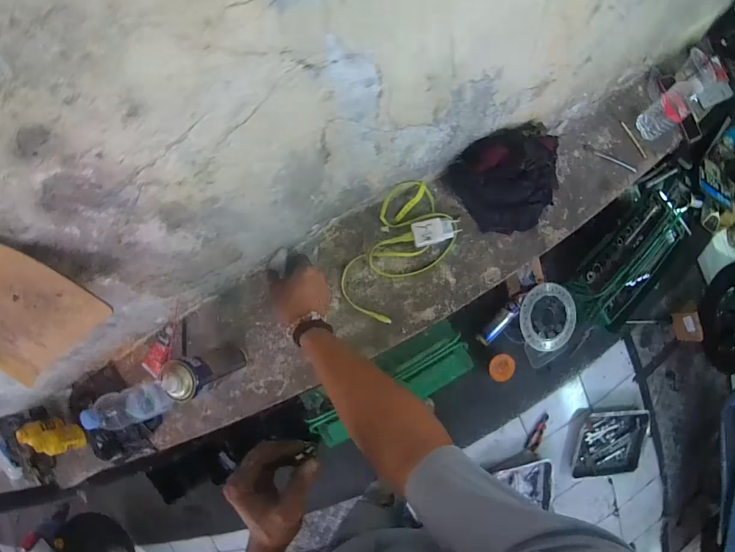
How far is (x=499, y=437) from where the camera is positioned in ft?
4.22

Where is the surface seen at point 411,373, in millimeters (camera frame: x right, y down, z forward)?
(142, 300, 1113)

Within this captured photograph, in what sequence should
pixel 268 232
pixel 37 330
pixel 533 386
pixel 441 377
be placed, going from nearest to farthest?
pixel 37 330
pixel 268 232
pixel 441 377
pixel 533 386

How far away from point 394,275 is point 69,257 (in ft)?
1.64

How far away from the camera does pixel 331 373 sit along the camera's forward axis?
17.75 inches

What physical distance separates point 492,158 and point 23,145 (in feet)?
1.95

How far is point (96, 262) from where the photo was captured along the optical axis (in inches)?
14.30

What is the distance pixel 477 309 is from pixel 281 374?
917 millimetres

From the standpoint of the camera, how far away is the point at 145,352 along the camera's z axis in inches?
26.16

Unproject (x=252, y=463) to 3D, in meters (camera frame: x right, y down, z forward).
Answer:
(-0.106, 0.187, 0.317)

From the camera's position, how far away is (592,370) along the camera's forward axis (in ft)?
4.34

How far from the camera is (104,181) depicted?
0.27 metres

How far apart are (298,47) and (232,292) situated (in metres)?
0.49

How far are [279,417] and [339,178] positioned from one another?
0.93 m

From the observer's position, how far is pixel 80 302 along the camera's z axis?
1.086ft

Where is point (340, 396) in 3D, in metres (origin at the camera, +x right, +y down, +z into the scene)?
(-0.029, 0.145, 0.431)

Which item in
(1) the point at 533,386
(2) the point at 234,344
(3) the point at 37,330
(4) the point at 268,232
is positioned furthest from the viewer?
(1) the point at 533,386

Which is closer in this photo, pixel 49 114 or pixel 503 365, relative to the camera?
pixel 49 114

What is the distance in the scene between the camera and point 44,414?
0.70 meters

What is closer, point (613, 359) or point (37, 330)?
point (37, 330)

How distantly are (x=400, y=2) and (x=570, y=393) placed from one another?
4.985ft

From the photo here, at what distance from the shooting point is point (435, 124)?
1.529 ft

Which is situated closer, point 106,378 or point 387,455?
point 387,455
